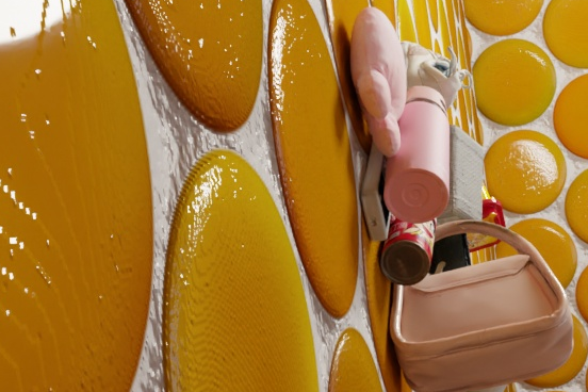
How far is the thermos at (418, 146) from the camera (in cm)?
104.2
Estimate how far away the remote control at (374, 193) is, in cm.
102.8
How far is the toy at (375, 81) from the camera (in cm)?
98.8
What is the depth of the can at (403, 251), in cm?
107.9
